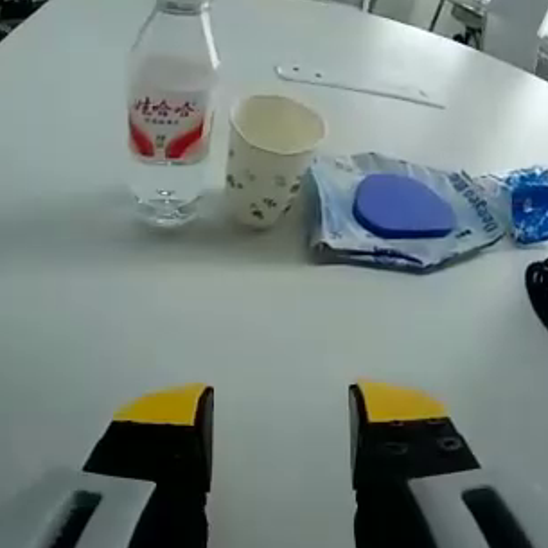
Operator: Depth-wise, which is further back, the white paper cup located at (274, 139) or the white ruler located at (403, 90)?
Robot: white ruler
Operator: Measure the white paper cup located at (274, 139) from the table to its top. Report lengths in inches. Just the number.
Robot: 3.0
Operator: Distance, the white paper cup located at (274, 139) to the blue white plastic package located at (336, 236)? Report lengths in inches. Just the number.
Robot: 3.4
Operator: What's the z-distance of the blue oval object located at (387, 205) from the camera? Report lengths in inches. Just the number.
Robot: 12.6
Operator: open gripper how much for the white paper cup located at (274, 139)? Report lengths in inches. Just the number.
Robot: 2.0
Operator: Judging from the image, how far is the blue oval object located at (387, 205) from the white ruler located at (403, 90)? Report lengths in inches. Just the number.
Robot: 13.3
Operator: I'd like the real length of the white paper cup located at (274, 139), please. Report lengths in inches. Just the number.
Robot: 3.8
